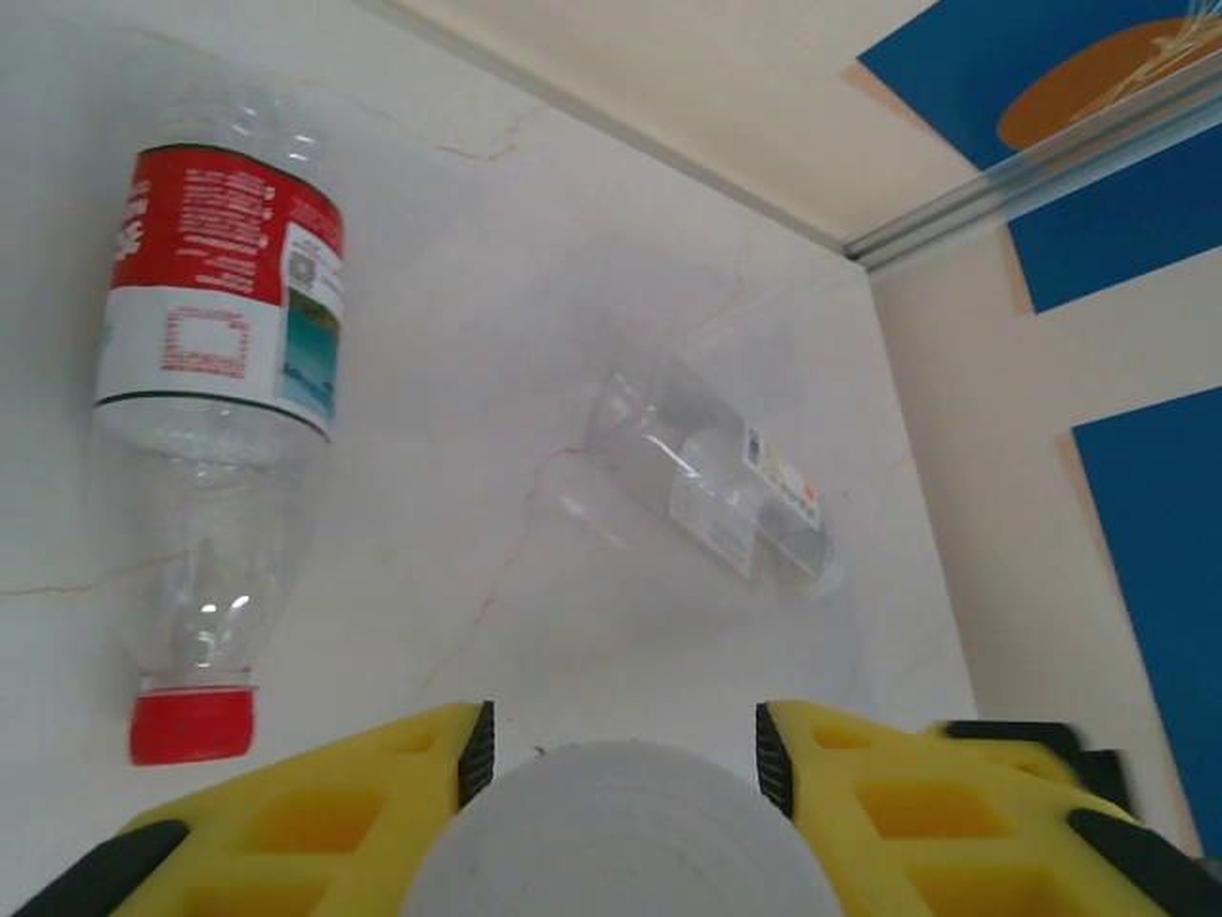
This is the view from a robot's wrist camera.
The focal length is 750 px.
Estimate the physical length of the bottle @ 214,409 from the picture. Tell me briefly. Measured end to end, the bottle @ 214,409 is approximately 0.222 meters.
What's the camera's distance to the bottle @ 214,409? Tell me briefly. The bottle @ 214,409 has a depth from the camera of 0.223 meters.
